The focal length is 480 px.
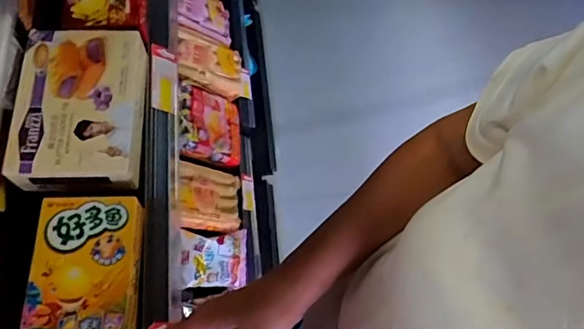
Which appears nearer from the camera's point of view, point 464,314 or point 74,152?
point 464,314

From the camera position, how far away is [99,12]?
1.864 feet

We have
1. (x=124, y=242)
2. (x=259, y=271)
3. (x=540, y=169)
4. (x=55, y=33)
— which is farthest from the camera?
(x=259, y=271)

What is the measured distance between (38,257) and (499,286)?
398 millimetres

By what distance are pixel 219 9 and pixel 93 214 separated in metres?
0.947

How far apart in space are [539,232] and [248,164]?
1.022 meters

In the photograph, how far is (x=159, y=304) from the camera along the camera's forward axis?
0.496 meters

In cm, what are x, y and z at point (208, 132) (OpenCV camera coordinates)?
(-18.6, -7.0, 108.3)

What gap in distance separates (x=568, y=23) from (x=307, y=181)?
4.623 feet

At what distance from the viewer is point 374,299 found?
15.42 inches

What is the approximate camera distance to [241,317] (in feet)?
1.303

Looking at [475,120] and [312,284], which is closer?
[475,120]

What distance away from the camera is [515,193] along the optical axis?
0.278 meters

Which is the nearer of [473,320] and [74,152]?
[473,320]

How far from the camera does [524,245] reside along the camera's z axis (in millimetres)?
257

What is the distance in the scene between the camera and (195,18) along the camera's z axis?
48.33 inches

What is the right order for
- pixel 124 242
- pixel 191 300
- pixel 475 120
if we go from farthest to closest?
1. pixel 191 300
2. pixel 124 242
3. pixel 475 120

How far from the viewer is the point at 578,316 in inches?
8.62

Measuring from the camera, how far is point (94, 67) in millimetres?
524

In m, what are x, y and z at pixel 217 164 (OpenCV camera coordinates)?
(-0.171, 0.001, 1.106)

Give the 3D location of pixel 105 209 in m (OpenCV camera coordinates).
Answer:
(-0.183, 0.045, 0.475)

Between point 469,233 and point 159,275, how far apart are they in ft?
1.085

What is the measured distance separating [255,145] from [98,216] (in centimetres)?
99.5
